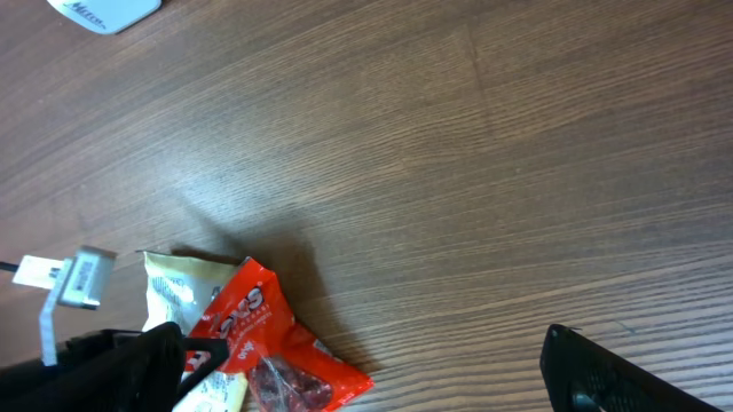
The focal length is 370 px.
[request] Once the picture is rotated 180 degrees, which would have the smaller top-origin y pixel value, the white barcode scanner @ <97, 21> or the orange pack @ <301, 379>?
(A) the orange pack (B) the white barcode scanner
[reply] A
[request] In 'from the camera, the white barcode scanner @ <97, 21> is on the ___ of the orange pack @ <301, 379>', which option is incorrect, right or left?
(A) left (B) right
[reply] B
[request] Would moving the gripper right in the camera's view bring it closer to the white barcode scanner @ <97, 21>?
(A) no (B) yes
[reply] A
